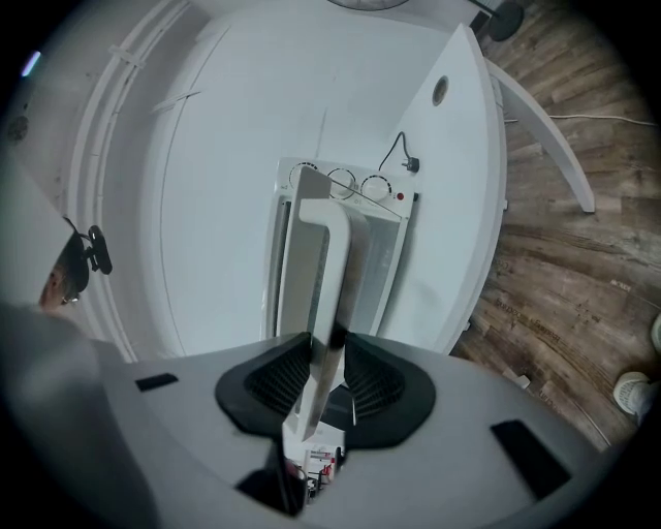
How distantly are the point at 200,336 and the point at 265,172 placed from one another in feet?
4.219

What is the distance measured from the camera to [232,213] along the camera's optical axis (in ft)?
2.330

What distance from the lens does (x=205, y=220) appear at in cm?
72.7

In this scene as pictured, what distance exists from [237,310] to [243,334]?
186 mm

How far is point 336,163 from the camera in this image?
9.17 inches

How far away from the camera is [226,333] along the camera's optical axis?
0.909m

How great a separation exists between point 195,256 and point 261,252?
19.04 inches

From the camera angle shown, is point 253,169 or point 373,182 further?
point 253,169

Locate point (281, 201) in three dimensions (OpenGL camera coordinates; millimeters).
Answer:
(-84, 103, -253)

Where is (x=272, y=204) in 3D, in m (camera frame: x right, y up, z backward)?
(-0.100, 0.100, -0.251)

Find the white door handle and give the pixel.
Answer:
[328, 278]

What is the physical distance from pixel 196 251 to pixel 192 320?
588mm

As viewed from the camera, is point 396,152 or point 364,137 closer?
point 396,152

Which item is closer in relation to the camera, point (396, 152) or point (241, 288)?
point (396, 152)

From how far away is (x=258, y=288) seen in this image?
80.4cm

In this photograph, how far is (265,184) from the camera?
66.8 cm

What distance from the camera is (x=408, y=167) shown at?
27.8 centimetres

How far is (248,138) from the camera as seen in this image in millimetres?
611
